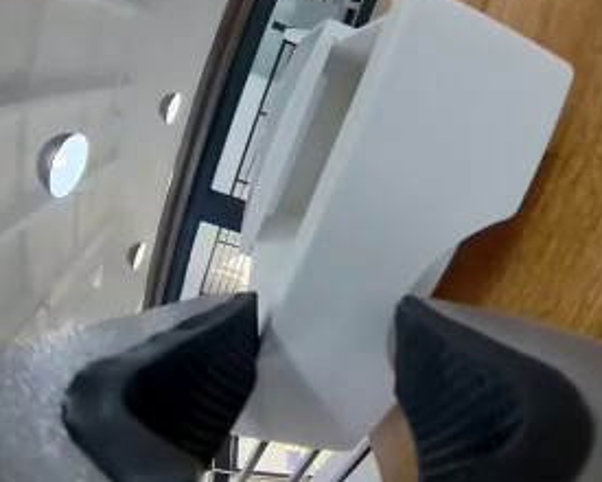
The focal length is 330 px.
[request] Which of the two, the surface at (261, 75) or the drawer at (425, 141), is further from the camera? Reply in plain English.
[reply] In terms of distance to the camera, between the surface at (261, 75) and the drawer at (425, 141) the larger belongs to the surface at (261, 75).
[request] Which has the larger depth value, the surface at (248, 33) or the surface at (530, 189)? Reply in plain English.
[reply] Between the surface at (248, 33) and the surface at (530, 189), the greater distance from the camera belongs to the surface at (248, 33).
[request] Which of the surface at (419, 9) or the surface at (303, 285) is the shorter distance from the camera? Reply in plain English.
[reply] In the depth comparison of the surface at (419, 9) and the surface at (303, 285), the closer one is the surface at (419, 9).
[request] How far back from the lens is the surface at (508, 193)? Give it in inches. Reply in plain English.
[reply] The depth at the surface at (508, 193) is 3.8 inches.
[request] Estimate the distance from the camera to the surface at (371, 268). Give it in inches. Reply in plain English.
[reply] Looking through the camera, the surface at (371, 268) is about 4.1 inches away.
